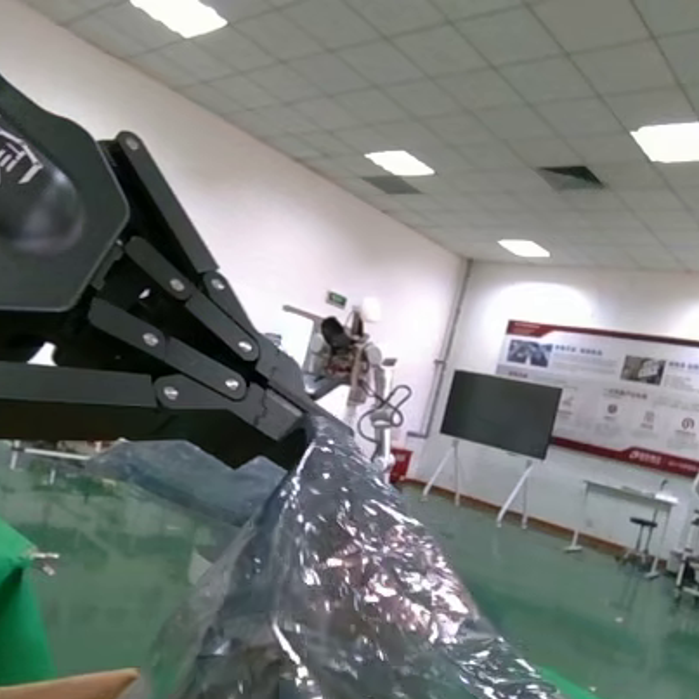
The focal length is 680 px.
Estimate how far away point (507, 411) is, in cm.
858.8
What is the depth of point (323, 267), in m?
9.149
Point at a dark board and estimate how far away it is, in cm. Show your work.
Pixel: (495, 411)
Edges: (492, 445), (509, 378)
Span in the image = sqrt((509 - 492)**2 + (445 - 378)**2) = 69 px
Physical span ~ 88.2 cm
Distance from the camera = focal length * physical span / span in the image = 680 * 88.2 / 69 = 869.2 cm
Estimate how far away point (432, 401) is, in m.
10.423
